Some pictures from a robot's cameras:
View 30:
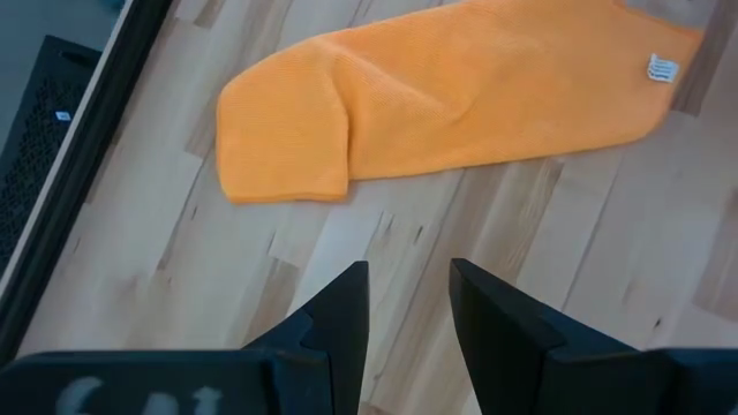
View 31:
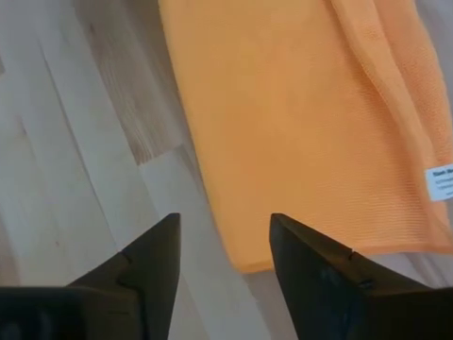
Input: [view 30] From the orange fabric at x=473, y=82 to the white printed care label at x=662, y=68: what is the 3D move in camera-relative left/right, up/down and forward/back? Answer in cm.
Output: Right by 16.3 cm, up by 0.9 cm and back by 1.2 cm.
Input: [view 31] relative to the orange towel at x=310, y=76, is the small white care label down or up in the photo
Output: Down.
